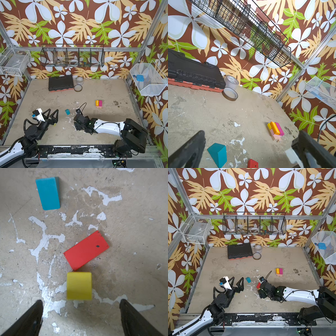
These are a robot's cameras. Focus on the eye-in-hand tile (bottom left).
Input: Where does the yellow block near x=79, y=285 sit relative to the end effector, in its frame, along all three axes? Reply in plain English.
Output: Measured from the fingertips in the gripper frame, the yellow block near x=79, y=285 lies 0 centimeters to the left, 0 centimeters up and 2 centimeters forward.
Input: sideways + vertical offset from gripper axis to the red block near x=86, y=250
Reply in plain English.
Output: Depth aside, aligning with the red block near x=86, y=250 needs a move of 1 centimeter to the right and 3 centimeters up.
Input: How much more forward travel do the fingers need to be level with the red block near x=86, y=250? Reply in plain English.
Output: To be level with the red block near x=86, y=250, the gripper must still advance 6 centimeters.
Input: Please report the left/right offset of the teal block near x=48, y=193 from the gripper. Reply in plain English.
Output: The side-to-side move that centers the gripper on the teal block near x=48, y=193 is 5 centimeters to the left.
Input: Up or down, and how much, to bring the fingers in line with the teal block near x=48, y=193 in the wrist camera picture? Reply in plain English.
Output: Seen from the wrist camera, the teal block near x=48, y=193 sits off the gripper axis vertically, at 10 centimeters up.
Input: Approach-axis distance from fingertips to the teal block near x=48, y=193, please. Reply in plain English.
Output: The along-axis distance from the fingertips to the teal block near x=48, y=193 works out to 11 centimeters.
